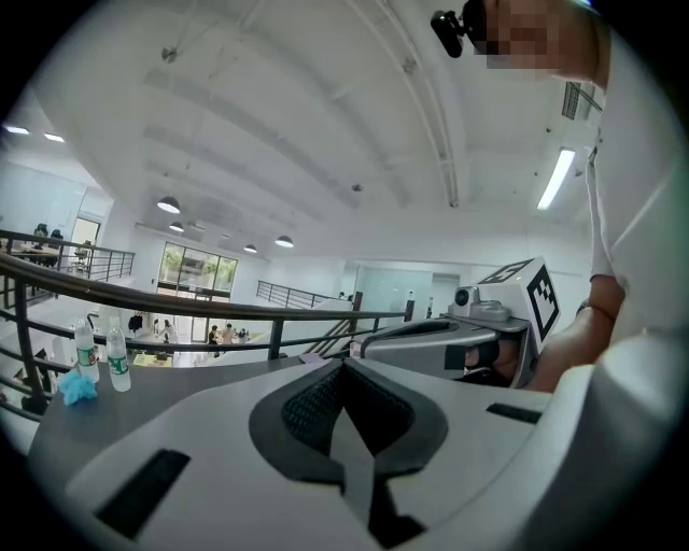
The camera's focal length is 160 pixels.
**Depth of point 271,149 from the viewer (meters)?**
The camera is 2.779 m from point 271,149.

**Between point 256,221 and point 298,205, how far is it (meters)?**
It comes to 2.248 m.

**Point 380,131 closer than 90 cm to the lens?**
no

